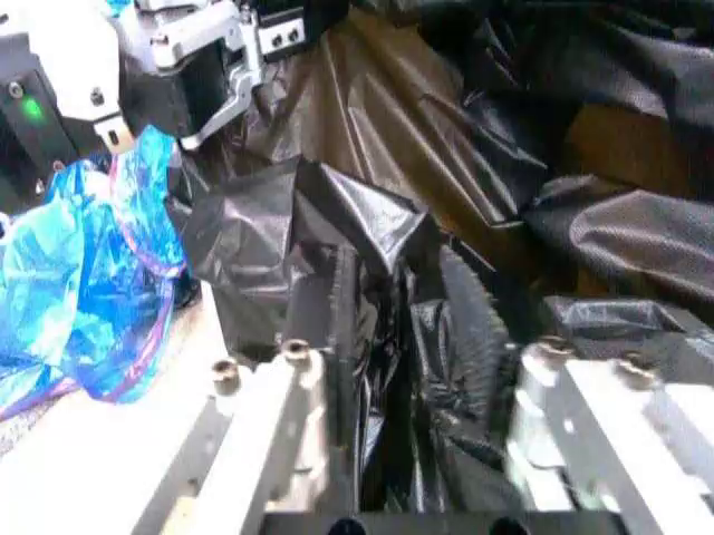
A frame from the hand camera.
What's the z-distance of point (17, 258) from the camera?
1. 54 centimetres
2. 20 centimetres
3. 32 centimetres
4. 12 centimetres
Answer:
1. 54 centimetres
